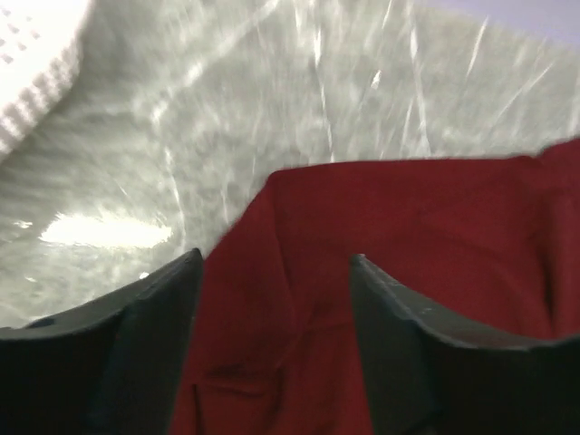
**Question:** Tell me: the spot at pixel [145, 208] or the spot at pixel [565, 275], which is nearer the camera?
1: the spot at pixel [565, 275]
2: the spot at pixel [145, 208]
**Answer:** 2: the spot at pixel [145, 208]

**Question:** Straight-line distance, the spot at pixel [238, 152] to the spot at pixel [39, 198]?
1: 0.07 metres
2: 0.26 metres
3: 0.14 metres
**Answer:** 3: 0.14 metres

**Question:** Say whether the spot at pixel [458, 66] sits closer to the lens than the spot at pixel [337, 422] does.
1: No
2: Yes
**Answer:** 1: No

**Question:** how far is it the spot at pixel [28, 173] to the spot at pixel [337, 422]
1: 0.29 metres
2: 0.44 metres
**Answer:** 1: 0.29 metres

**Question:** Tell me the distance from the camera to the spot at pixel [238, 152].
1: 1.11 metres
2: 0.55 metres
3: 2.24 metres
4: 0.27 metres
**Answer:** 4: 0.27 metres

**Question:** What's the as-the-crow-flies distance from the spot at pixel [145, 208] to the spot at pixel [565, 275]?
1: 0.74 metres
2: 0.19 metres
3: 0.10 metres
4: 0.38 metres
**Answer:** 4: 0.38 metres

